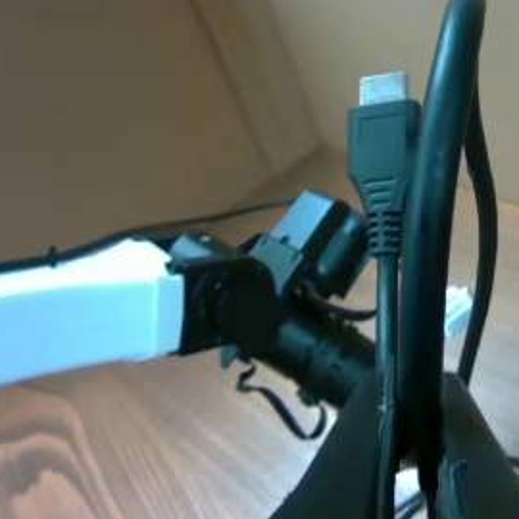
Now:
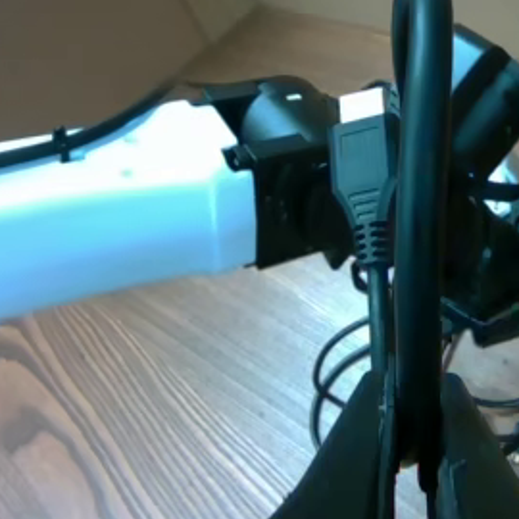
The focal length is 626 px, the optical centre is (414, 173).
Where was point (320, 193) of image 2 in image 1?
moved
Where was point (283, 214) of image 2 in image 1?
moved
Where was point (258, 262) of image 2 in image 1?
moved
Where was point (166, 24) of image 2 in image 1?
[236, 156]
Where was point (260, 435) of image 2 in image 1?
out of view
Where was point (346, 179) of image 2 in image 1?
moved
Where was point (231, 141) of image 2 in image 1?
moved
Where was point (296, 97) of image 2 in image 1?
moved
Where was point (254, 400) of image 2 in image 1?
out of view
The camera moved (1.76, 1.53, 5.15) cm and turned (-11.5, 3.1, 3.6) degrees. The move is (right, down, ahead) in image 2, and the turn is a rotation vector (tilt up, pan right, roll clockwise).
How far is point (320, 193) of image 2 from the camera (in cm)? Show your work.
In image 1: it moved, so can't triangulate
Depth by eye ≈ 26.0 cm
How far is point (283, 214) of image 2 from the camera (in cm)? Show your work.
In image 1: it moved, so can't triangulate
Depth by eye ≈ 25.8 cm
